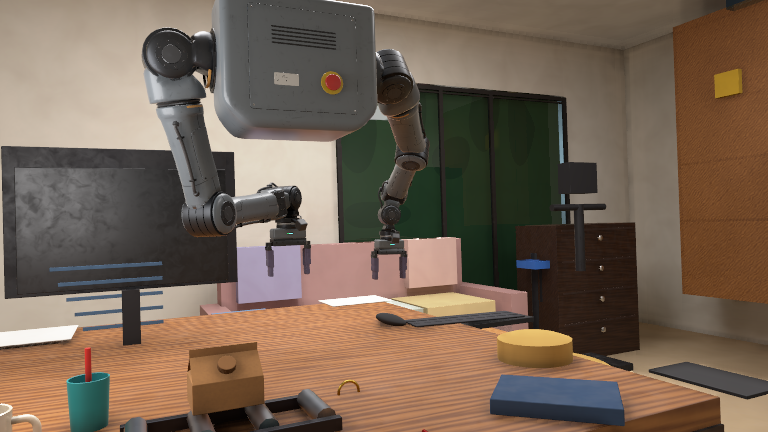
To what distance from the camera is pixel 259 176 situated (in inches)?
159.73

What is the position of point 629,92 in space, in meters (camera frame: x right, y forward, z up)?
(2.562, 5.654, 1.289)

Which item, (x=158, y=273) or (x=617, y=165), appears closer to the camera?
(x=158, y=273)

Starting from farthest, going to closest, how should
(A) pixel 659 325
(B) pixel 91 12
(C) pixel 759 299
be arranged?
(A) pixel 659 325 > (C) pixel 759 299 > (B) pixel 91 12

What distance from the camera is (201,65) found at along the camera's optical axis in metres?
1.084

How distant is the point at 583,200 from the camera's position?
17.788 ft

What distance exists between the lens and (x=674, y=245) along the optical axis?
522.8cm

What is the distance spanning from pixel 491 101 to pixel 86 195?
3.935m

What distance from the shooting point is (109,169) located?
1630 millimetres

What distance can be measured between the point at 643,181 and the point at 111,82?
488.9 cm

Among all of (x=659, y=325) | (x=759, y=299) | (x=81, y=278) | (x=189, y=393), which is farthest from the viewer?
(x=659, y=325)

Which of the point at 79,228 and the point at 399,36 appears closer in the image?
the point at 79,228

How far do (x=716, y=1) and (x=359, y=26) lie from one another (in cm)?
455.7

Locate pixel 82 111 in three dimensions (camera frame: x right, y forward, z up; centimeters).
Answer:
(-198.8, 357.4, 68.9)

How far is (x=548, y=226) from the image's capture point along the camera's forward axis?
4184 mm

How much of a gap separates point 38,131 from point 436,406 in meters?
3.485

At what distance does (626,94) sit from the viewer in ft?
18.665

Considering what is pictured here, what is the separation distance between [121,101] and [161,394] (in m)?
3.077

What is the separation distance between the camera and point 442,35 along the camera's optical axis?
4766 mm

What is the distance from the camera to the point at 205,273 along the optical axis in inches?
68.49

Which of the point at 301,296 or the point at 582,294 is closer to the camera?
the point at 301,296

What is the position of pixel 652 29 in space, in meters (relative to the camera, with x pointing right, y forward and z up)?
(2.528, 5.103, 1.756)

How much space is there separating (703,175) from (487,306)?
2108 millimetres
